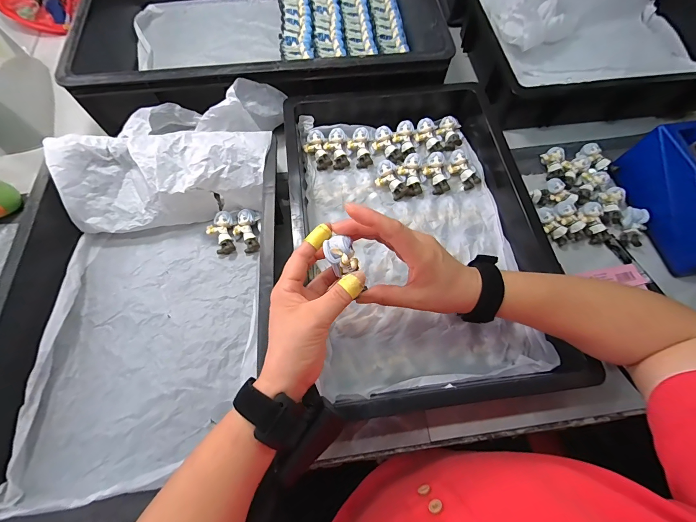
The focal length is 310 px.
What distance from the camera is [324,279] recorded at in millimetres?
314

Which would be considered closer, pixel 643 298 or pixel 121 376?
pixel 643 298

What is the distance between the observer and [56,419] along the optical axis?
0.370 meters

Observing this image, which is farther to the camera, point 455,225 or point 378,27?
point 378,27

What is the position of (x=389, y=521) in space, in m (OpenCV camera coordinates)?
(0.034, 0.210, 0.250)

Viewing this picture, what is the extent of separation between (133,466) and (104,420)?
0.217ft

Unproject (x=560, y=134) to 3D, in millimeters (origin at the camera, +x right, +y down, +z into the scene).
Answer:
(368, -219, 538)

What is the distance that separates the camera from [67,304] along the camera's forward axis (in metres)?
0.385

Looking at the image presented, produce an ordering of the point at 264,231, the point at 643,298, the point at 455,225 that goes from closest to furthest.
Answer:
the point at 643,298
the point at 264,231
the point at 455,225

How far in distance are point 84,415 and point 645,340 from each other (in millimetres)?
600

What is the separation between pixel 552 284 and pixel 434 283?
11.1cm

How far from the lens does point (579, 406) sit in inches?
14.83

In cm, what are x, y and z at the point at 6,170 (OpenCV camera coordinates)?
(-56.5, -15.0, 51.4)

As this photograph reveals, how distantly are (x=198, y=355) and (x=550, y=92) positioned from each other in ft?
2.089

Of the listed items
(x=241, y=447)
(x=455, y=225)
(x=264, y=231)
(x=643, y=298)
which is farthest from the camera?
(x=455, y=225)

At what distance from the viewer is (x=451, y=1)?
648mm

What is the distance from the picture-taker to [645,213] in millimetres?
432

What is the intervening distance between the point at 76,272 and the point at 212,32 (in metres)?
0.544

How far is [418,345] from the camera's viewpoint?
0.386m

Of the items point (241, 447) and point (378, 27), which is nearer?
point (241, 447)

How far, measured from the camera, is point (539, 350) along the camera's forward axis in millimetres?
369

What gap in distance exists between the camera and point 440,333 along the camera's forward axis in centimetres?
38.8

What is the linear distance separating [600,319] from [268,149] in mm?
409
